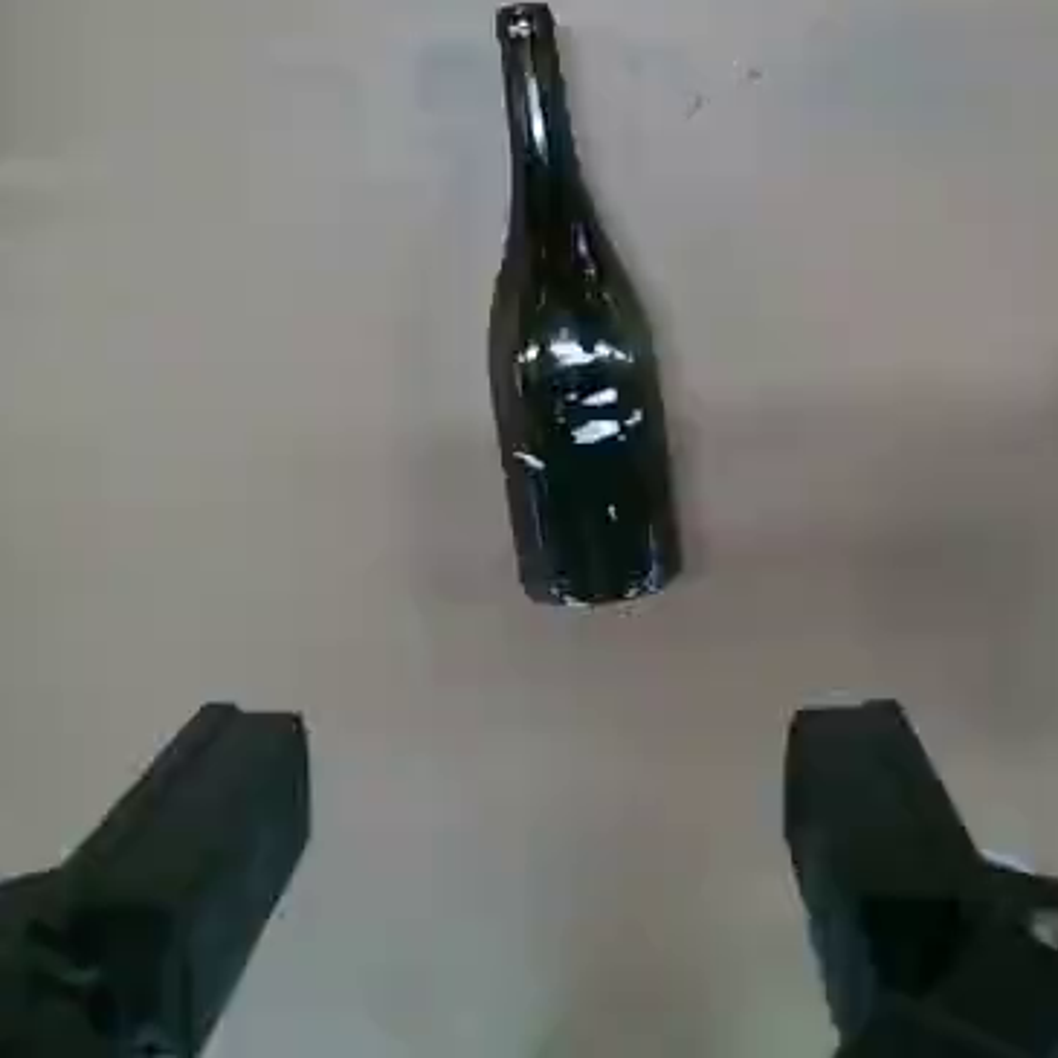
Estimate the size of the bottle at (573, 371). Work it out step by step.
True size ≈ 29.0 cm
Endpoints: (519, 7), (608, 600)
Apparent size = √((608 - 519)² + (600 - 7)²) = 600 px
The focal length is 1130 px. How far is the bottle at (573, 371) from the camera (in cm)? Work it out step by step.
Distance = focal length × true size / apparent size = 1130 × 29.0 / 600 = 54.6 cm
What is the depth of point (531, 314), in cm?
54.3
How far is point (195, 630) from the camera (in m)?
0.64
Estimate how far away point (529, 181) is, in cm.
55.1
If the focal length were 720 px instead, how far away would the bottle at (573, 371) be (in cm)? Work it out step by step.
Distance = focal length × true size / apparent size = 720 × 29.0 / 600 = 34.8 cm
